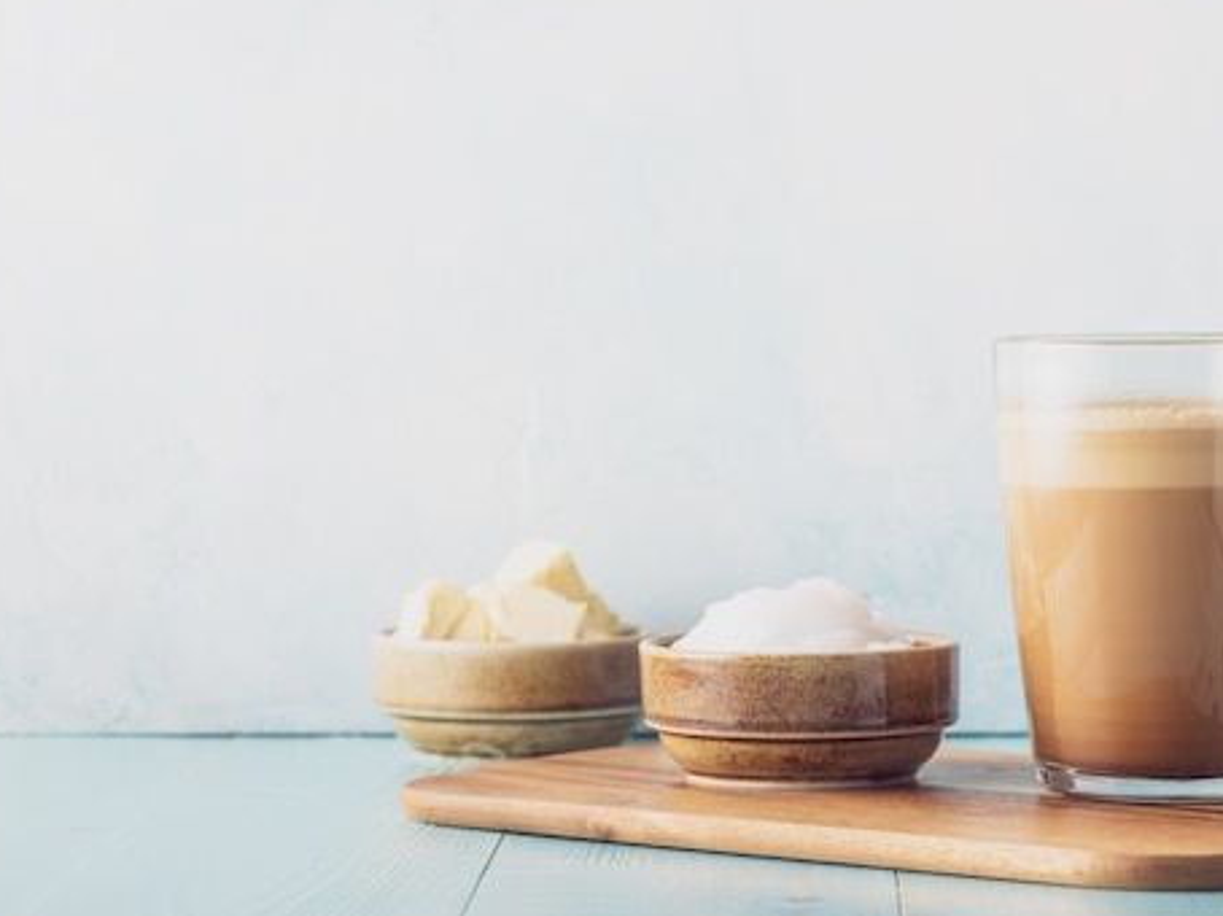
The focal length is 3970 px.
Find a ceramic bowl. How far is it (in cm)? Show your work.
Location: (801, 712)
Opposite edges: (642, 712), (954, 712)
Size in the image = 954 - 642 = 312 px
Physical size ≈ 7.8 cm
Depth = focal length × physical size / size in the image = 3970 × 7.8 / 312 = 99.2 cm
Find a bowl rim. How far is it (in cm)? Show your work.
Location: (715, 656)
Opposite edges: (639, 647), (957, 647)
Size in the image = 957 - 639 = 318 px
Physical size ≈ 8.2 cm
Depth = focal length × physical size / size in the image = 3970 × 8.2 / 318 = 102.4 cm
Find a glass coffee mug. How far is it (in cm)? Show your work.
Location: (1183, 556)
Opposite edges: (1167, 798), (1200, 335)
Size in the image = √((1200 - 1167)² + (798 - 335)²) = 464 px
Physical size ≈ 11.4 cm
Depth = focal length × physical size / size in the image = 3970 × 11.4 / 464 = 97.5 cm
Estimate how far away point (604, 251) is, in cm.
116.9
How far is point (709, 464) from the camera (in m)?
1.169
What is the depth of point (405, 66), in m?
1.172
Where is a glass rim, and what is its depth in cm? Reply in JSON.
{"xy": [1170, 340], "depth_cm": 96.7}
